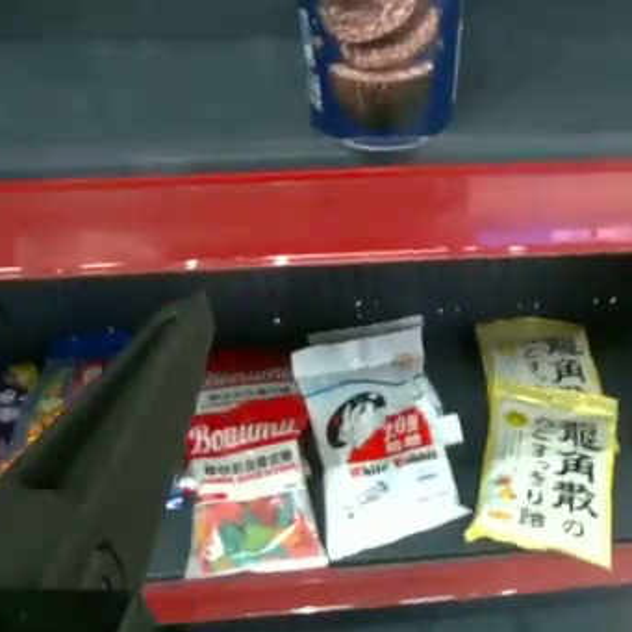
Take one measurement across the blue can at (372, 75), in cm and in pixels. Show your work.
True size ≈ 6.1 cm
Edge pixels: (308, 75), (456, 75)
Apparent size = 456 − 308 = 148 px
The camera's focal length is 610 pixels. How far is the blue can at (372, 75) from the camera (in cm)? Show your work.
Distance = focal length × true size ÷ apparent size = 610 × 6.1 ÷ 148 = 25.1 cm
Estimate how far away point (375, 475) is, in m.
0.585
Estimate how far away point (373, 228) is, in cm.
26.1
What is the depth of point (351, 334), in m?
0.688
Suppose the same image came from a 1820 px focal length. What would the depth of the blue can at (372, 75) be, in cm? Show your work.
Distance = focal length × true size ÷ apparent size = 1820 × 6.1 ÷ 148 = 75.0 cm
